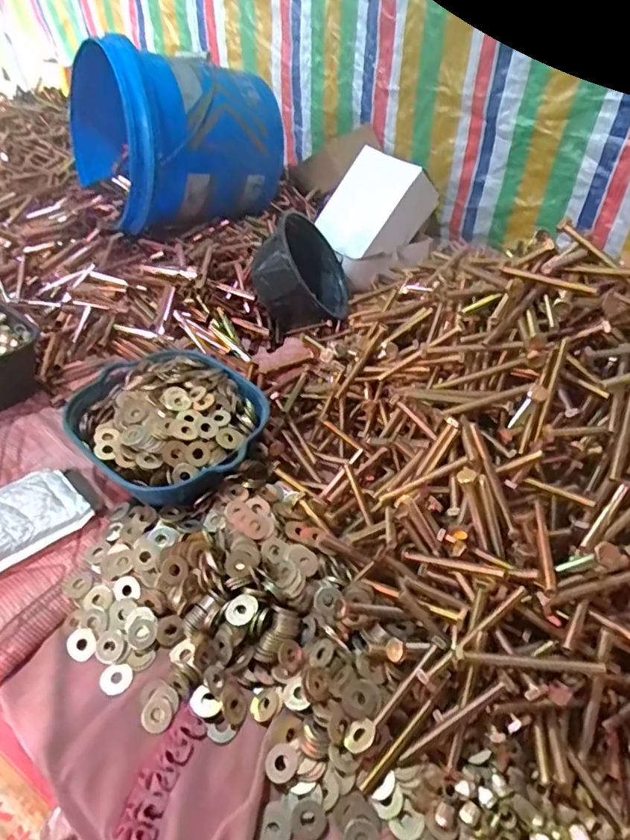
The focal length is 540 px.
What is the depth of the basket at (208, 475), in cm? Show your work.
Edges: (223, 364), (110, 480)
Real size: about 17.5 cm
Size in the image = sqrt((223 - 110)^2 + (480 - 364)^2) = 162 px
Distance = focal length * real size / size in the image = 540 * 17.5 / 162 = 58.3 cm
